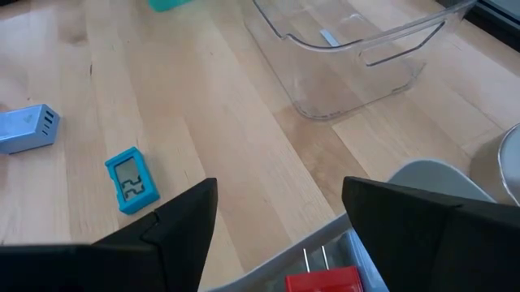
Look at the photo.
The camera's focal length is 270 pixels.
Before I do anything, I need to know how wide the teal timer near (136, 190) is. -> Around 0.035 m.
